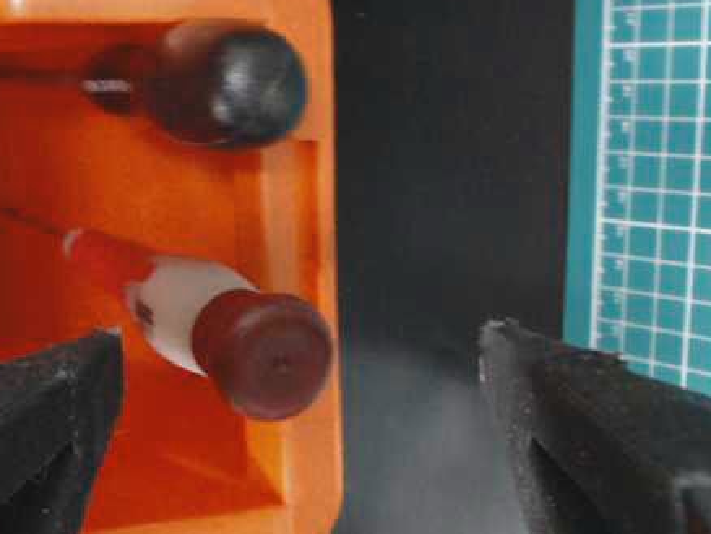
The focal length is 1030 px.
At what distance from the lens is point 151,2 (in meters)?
0.167

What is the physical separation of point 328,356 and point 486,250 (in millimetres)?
190

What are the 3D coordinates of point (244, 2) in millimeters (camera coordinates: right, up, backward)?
(-18, 43, -170)

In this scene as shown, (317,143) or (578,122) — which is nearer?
(317,143)

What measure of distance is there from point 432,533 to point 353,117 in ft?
0.502

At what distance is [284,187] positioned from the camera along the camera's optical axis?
0.597ft

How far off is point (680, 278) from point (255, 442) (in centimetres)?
15.1

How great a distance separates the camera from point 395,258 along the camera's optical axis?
0.369 metres

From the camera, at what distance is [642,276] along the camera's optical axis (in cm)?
30.0

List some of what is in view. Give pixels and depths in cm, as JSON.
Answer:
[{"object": "bright orange plastic container rack", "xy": [15, 20], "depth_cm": 16.2}, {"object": "slim red screwdriver", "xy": [195, 317], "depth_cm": 16.3}]

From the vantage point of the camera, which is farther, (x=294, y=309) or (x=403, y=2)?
(x=403, y=2)

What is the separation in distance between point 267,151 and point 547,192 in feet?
0.526

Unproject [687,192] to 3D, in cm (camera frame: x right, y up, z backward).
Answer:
(9.1, 2.0, -28.7)

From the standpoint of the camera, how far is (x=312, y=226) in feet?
0.605

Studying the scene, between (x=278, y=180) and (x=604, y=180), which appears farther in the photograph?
(x=604, y=180)

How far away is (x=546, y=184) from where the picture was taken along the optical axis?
32.1cm

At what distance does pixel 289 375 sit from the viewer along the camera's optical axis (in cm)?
15.3

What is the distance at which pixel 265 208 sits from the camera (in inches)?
7.10
